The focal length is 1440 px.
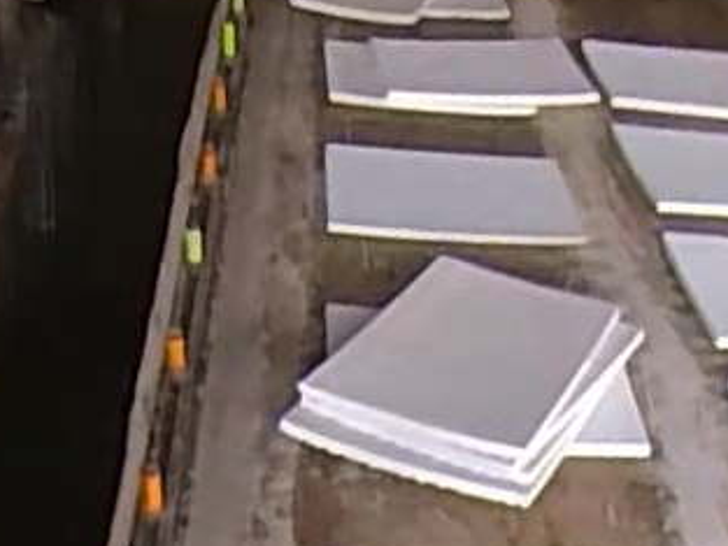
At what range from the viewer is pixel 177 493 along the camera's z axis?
1062 mm

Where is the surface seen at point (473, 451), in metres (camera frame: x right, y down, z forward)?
(0.082, 0.134, 1.070)

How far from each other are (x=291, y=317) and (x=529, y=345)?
22.5cm

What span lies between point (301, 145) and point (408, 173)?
12.2 centimetres

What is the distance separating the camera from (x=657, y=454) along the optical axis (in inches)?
45.44

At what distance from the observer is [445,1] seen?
196.4 centimetres

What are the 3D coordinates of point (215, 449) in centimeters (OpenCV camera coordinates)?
(-11.6, 14.0, 114.8)

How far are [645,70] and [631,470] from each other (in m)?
0.80

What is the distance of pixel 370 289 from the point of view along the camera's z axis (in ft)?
4.48

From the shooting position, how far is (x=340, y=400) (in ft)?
3.63

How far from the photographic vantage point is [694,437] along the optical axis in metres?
1.21

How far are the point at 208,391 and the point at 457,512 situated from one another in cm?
28.0

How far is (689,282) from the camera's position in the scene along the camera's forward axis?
1.42 meters

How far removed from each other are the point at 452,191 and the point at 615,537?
598 mm

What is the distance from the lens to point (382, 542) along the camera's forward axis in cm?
103.4

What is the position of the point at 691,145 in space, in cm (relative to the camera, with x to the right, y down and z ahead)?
(38.4, -15.1, 166.2)

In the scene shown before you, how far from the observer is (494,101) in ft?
5.63
